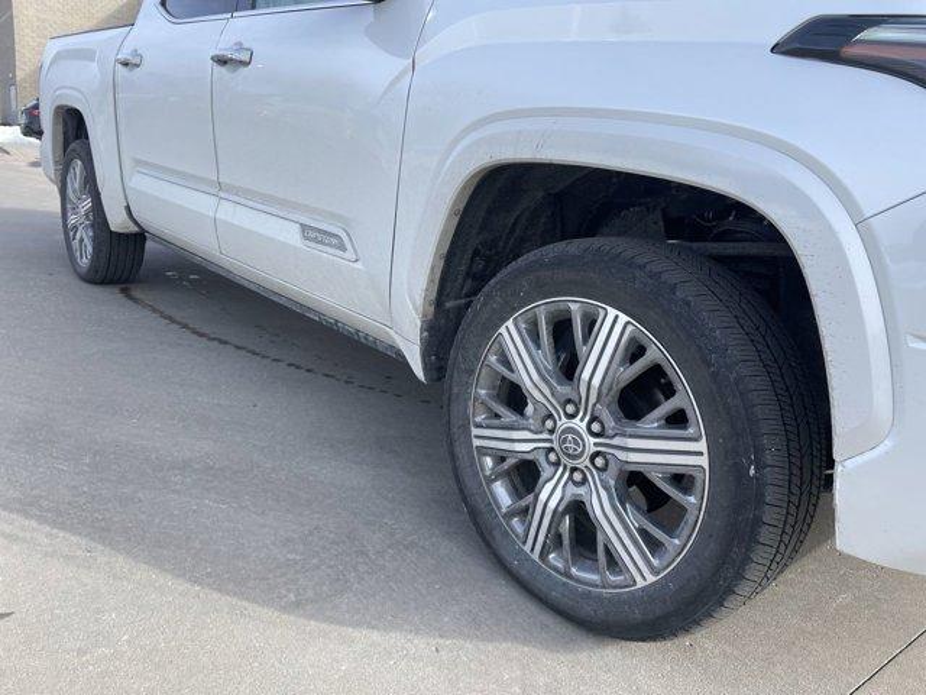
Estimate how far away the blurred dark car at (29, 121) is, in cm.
821.1
